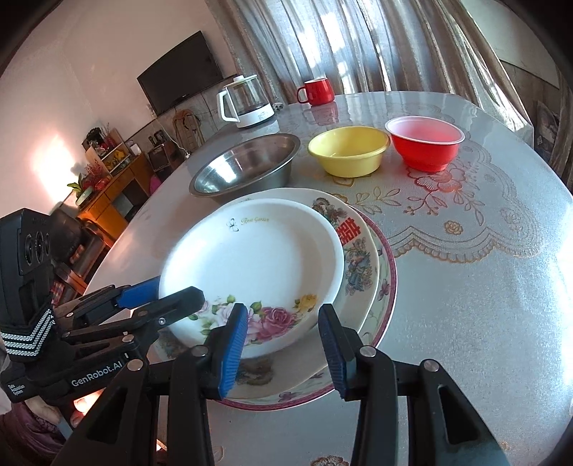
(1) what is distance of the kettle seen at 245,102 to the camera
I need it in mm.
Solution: Maybe 575 mm.
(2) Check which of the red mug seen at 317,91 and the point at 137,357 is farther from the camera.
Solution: The red mug seen at 317,91 sits farther back.
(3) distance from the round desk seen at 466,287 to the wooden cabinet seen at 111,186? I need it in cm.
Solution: Just about 306.5 cm.
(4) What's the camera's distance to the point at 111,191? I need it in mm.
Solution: Approximately 2055 mm.
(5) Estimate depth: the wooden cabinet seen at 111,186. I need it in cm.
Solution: It's about 204.4 cm away.
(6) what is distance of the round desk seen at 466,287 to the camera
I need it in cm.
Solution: Estimated at 13.3 cm.
